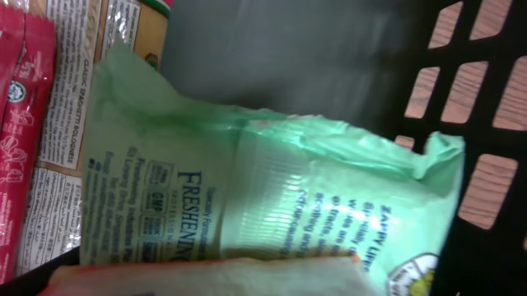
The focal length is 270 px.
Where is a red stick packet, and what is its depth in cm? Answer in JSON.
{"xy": [31, 82], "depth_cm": 10.3}
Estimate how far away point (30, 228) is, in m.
0.118
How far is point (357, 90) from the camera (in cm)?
15.9
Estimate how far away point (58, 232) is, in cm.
12.0
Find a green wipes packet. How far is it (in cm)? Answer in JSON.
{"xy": [218, 181], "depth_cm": 5.4}
